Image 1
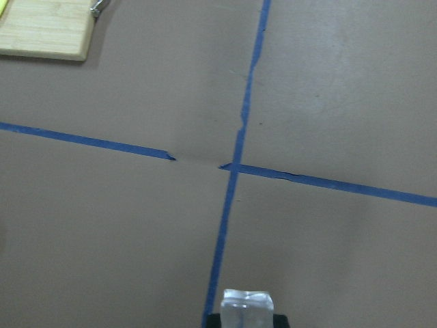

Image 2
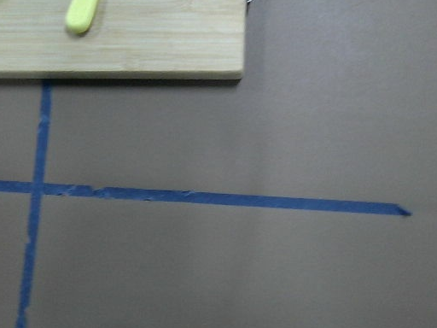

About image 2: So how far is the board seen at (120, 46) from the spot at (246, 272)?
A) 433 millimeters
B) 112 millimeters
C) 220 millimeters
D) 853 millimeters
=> C)
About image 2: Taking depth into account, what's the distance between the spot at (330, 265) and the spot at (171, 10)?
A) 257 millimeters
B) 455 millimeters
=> A)
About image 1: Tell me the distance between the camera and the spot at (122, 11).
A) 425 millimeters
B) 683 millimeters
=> A)
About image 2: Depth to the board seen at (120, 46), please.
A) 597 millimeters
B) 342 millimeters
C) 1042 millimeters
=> B)
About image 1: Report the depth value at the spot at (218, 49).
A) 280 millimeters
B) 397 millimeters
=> B)
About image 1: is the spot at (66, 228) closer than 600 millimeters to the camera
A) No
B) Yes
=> B)
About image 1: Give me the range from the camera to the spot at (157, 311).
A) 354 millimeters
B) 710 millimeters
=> A)
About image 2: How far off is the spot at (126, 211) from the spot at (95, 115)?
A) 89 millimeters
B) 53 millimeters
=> A)
